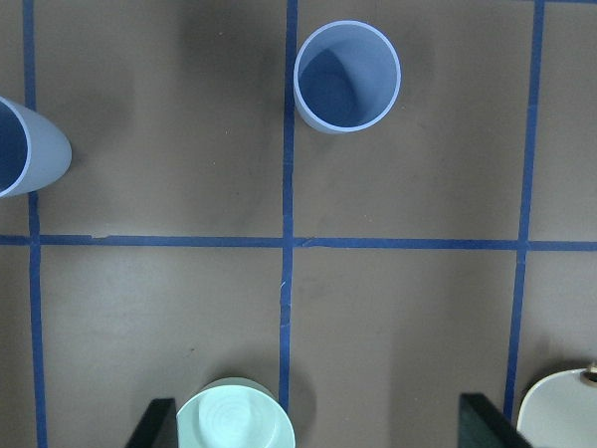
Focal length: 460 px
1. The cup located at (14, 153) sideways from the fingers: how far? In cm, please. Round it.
left by 26
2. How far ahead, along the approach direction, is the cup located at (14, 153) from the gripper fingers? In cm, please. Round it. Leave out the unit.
27
